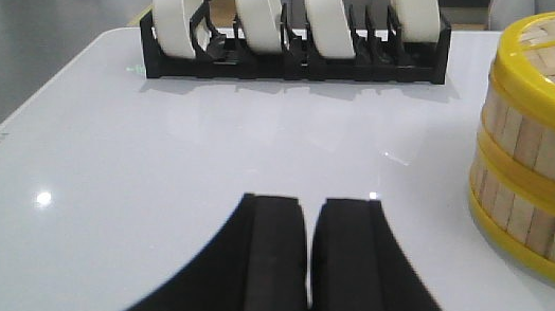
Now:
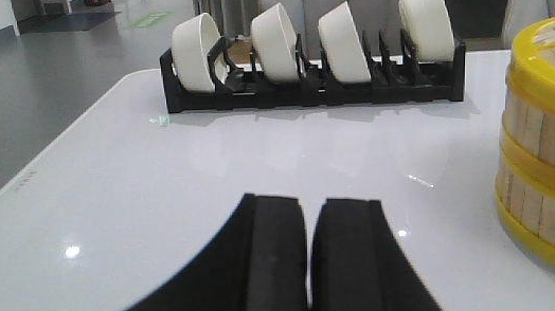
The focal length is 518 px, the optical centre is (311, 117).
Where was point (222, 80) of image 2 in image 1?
[204, 47]
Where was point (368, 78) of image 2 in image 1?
[351, 55]
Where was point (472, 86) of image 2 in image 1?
[454, 68]
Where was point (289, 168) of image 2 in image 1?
[268, 145]
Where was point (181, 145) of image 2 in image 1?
[159, 113]
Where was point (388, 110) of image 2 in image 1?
[369, 89]
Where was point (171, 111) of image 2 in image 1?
[149, 76]
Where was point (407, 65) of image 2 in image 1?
[391, 42]
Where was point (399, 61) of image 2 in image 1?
[384, 38]
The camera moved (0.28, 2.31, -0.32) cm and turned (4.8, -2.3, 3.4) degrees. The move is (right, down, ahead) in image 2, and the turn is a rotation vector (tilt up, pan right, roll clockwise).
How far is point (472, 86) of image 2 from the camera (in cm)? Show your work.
In image 1: (454, 68)
Lens distortion: small
With the camera's turn undone = (454, 68) rotated by (-4.8, 2.3, -3.4) degrees = (474, 102)
Disparity in y = 102 − 86 = 16 px
Pixels from centre = 102 − 117 = -15 px
Depth = (focal length × move down − pixels from centre × move ahead) ÷ disparity = (518 × 2.31 − (-15) × (-0.32)) ÷ 16 = (1196.58 − 4.8) ÷ 16 = 1191.78 ÷ 16 = 74.5 cm
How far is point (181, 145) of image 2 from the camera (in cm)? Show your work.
In image 1: (159, 113)
Lens distortion: small
With the camera's turn undone = (159, 113) rotated by (-4.8, 2.3, -3.4) degrees = (182, 165)
Disparity in y = 165 − 145 = 20 px
Pixels from centre = 165 − 117 = 48 px
Depth = (focal length × move down − pixels from centre × move ahead) ÷ disparity = (518 × 2.31 − 48 × (-0.32)) ÷ 20 = (1196.58 − (-15.36)) ÷ 20 = 1211.94 ÷ 20 = 60.6 cm
